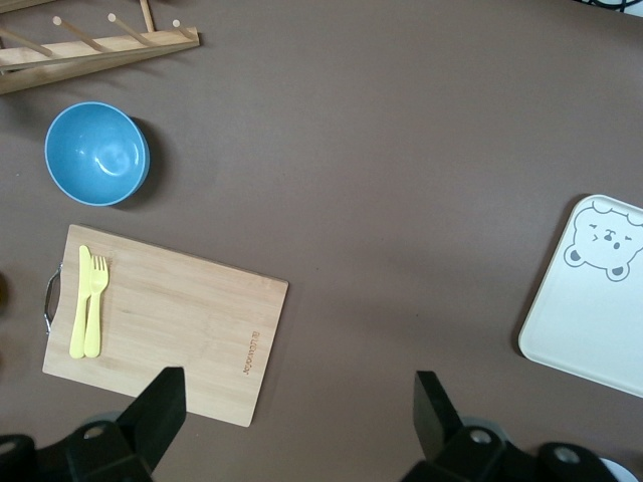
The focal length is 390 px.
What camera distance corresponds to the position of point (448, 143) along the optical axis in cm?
56.1

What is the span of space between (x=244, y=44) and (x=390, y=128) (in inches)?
9.32

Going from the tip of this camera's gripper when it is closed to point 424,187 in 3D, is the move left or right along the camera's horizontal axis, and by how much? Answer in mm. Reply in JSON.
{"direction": "right", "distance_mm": 156}

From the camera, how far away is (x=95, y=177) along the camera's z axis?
1.805ft

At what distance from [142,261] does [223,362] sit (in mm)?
192

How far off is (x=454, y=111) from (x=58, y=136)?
546mm

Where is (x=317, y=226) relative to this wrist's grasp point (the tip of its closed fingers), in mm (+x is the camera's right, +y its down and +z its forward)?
(0, -90, 411)

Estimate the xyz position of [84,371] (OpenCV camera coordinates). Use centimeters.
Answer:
(-36.7, 19.3, 59.1)

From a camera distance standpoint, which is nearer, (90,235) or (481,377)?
(90,235)

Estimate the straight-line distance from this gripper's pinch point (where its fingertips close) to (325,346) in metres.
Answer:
0.444

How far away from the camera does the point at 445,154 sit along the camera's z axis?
1.847 feet

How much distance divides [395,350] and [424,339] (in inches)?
1.88

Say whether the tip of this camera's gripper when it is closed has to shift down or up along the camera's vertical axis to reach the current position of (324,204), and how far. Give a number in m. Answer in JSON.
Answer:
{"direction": "up", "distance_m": 0.122}

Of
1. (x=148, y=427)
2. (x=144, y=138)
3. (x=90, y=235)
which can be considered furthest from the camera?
(x=90, y=235)

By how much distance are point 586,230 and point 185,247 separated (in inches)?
23.41

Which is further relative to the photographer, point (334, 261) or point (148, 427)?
point (334, 261)

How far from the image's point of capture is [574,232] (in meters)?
0.571

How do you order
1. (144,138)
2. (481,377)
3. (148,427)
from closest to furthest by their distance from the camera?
(148,427) < (144,138) < (481,377)

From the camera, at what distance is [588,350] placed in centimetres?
59.0

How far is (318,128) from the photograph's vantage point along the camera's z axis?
1.833ft

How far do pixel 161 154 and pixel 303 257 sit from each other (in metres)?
0.257

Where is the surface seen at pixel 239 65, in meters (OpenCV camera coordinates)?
(-0.120, -0.254, 0.548)

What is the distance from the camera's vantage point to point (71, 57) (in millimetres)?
499

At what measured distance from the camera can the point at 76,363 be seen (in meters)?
0.590

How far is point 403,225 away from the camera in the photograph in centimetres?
57.6

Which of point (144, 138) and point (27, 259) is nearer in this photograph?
point (144, 138)

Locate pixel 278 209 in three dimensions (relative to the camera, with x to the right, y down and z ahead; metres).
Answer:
(-0.067, -0.053, 0.573)
